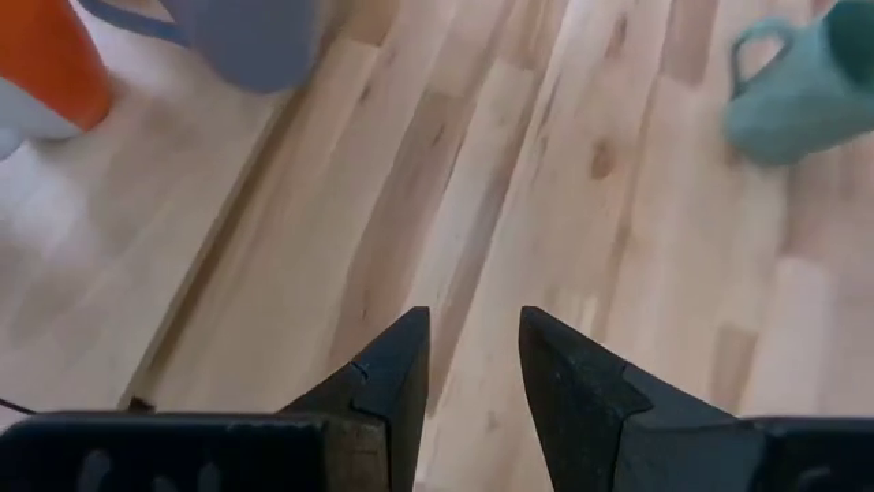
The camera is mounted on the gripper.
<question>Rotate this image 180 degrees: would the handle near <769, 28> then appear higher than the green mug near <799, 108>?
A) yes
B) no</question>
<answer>B</answer>
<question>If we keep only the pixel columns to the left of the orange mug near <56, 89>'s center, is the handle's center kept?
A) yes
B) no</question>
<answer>B</answer>
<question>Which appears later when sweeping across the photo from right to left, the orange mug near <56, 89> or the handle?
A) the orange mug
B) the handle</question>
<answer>A</answer>
